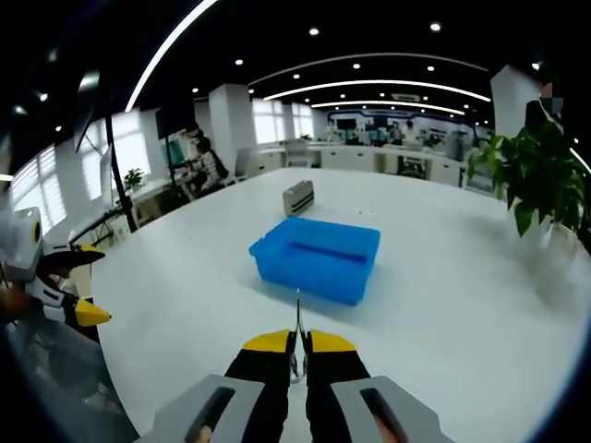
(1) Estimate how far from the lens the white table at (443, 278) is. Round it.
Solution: The depth is 24 centimeters.
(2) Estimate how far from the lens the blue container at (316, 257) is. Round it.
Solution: The depth is 33 centimeters.
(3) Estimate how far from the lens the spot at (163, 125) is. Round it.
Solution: The depth is 140 centimeters.
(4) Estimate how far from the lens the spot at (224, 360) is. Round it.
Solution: The depth is 17 centimeters.
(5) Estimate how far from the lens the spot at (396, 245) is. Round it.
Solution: The depth is 34 centimeters.
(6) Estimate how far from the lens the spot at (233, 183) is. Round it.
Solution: The depth is 218 centimeters.
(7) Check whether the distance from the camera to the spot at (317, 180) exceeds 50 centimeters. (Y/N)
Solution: Y
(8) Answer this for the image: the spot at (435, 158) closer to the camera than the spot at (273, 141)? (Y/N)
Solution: Y
